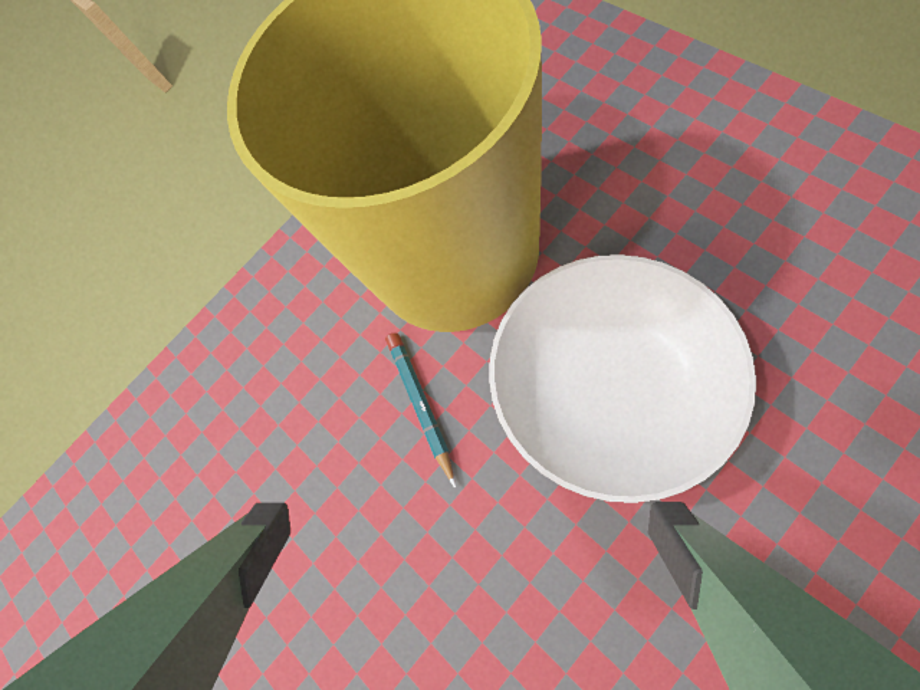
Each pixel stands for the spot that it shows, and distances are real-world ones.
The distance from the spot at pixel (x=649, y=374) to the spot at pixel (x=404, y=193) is 7.8 inches.
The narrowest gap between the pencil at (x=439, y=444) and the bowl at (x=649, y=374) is 1.9 inches.
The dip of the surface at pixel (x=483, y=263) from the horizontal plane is 88°.
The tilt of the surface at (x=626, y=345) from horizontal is 0°.
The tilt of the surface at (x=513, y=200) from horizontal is 88°.
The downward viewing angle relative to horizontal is 69°.
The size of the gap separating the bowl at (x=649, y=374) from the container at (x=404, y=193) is 0.3 inches.
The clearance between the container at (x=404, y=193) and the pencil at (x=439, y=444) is 0.4 inches.
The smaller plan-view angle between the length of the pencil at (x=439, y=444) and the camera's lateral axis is 66°.
